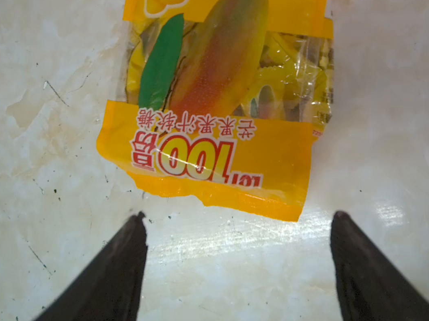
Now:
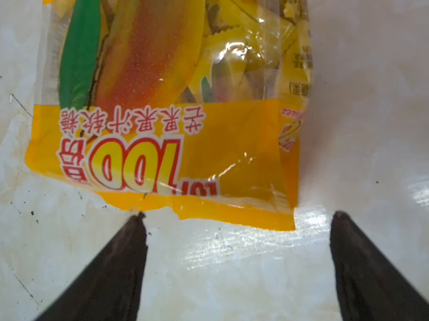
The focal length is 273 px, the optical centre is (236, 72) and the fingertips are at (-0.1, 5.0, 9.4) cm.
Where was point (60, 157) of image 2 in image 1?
[133, 145]
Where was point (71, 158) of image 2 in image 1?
[144, 147]
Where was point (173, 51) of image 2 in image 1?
[233, 76]
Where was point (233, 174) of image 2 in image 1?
[272, 172]
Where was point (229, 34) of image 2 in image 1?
[275, 69]
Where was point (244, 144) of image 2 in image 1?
[285, 152]
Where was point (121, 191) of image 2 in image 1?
[179, 177]
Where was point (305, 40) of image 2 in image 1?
[330, 83]
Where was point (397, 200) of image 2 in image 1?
[373, 205]
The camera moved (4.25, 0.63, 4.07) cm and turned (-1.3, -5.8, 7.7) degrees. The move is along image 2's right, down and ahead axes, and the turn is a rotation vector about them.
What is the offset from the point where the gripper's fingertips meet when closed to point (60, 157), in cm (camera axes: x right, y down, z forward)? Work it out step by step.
In image 1: (133, 145)
Lens distortion: small
With the camera's turn undone = (133, 145) rotated by (1.3, 5.8, -7.7) degrees = (174, 147)
Disparity in x = 174 - 60 = 114 px
Pixels from centre = 174 - 236 = -62 px
Depth = (focal length · move right - pixels from centre · move ahead) / disparity = (273 · 4.25 - (-62) · 4.07) / 114 = (1160.25 - (-252.34)) / 114 = 1412.59 / 114 = 12.4 cm
Right of the camera ≈ -8.0 cm
Down from the camera ≈ 3.6 cm
From the fingertips = (right, down, depth) - fingertips = (-8.0, 3.6, 12.4) - (-0.1, 5.0, 9.4) = (-7.9, -1.4, 3.0) cm
Would the fingertips close on that exact spot? no
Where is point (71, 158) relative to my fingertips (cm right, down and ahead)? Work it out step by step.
In image 1: (144, 147)
Lens distortion: small
With the camera's turn undone = (144, 147) rotated by (1.3, 5.8, -7.7) degrees = (184, 148)
Disparity in x = 184 - 71 = 113 px
Pixels from centre = 184 - 236 = -52 px
Depth = (focal length · move right - pixels from centre · move ahead) / disparity = (273 · 4.25 - (-52) · 4.07) / 113 = (1160.25 - (-211.64)) / 113 = 1371.89 / 113 = 12.1 cm
Right of the camera ≈ -7.3 cm
Down from the camera ≈ 3.6 cm
From the fingertips = (right, down, depth) - fingertips = (-7.3, 3.6, 12.1) - (-0.1, 5.0, 9.4) = (-7.2, -1.4, 2.7) cm
Would the fingertips close on that exact spot? no
